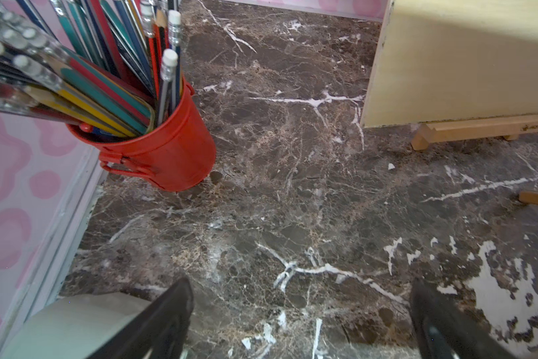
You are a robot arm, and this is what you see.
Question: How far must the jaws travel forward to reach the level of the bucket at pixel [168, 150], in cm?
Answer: About 12.6 cm.

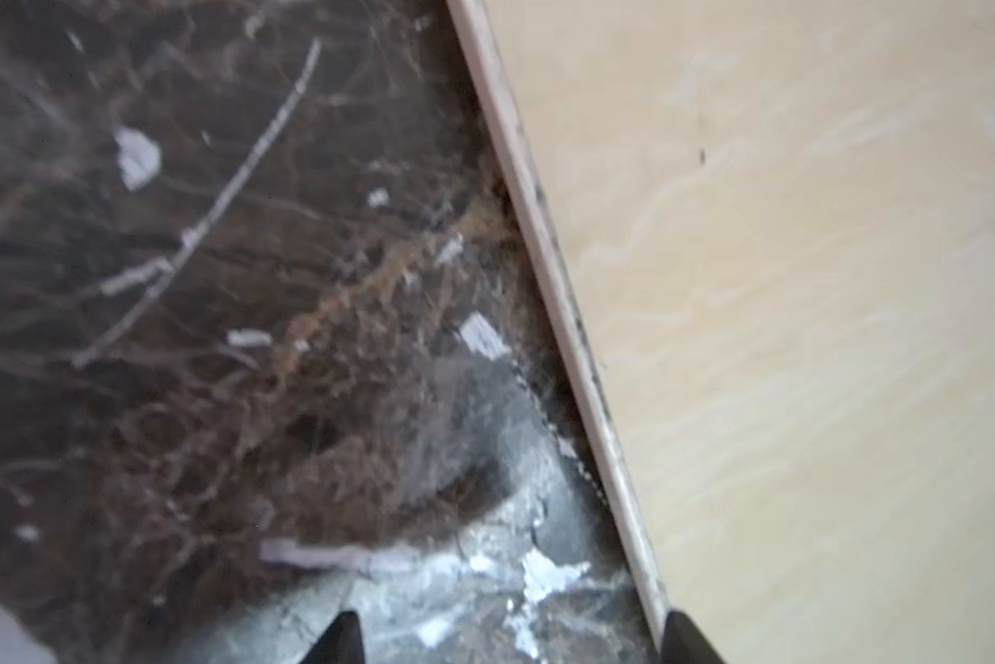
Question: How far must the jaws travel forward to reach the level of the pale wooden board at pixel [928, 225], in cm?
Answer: About 7.5 cm.

